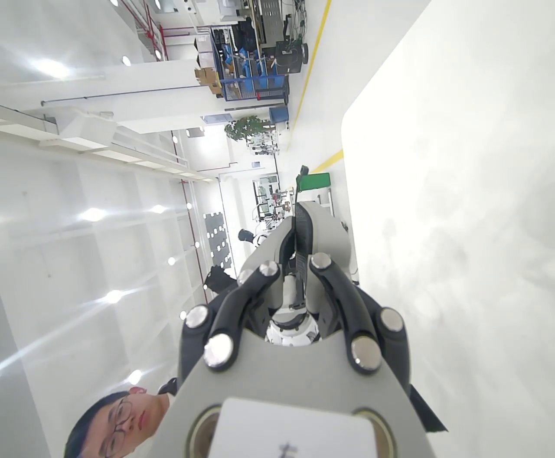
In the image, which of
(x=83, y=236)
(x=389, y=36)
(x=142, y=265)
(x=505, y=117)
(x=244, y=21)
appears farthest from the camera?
(x=142, y=265)

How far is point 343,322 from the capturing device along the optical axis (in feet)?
0.214

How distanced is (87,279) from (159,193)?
115.46 inches

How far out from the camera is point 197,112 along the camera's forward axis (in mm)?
4389

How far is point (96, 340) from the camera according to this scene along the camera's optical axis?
3652mm

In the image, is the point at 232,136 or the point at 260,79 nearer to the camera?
the point at 260,79

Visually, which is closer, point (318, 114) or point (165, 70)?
point (318, 114)

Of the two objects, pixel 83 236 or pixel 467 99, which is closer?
pixel 467 99

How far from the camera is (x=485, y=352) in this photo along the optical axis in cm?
21.4

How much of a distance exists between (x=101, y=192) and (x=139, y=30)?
14.650ft

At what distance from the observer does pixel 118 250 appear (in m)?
4.386

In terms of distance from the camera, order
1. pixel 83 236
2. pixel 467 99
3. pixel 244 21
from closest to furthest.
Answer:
pixel 467 99
pixel 244 21
pixel 83 236

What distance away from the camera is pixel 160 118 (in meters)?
4.347

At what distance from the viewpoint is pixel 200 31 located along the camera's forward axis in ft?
16.717

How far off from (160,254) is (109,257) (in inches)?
51.18

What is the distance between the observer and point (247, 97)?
4.410 metres

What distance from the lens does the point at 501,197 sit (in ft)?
0.598

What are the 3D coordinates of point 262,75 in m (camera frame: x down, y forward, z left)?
(-2.884, 3.999, 0.656)

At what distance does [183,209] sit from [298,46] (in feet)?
19.906

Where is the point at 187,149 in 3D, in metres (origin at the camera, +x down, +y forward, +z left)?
(-2.284, 6.824, 3.764)

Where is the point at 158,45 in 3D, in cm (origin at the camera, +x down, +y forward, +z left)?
(-474.3, 544.0, 380.7)

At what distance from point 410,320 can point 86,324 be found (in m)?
5.471

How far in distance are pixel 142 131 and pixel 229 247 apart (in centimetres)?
435.9
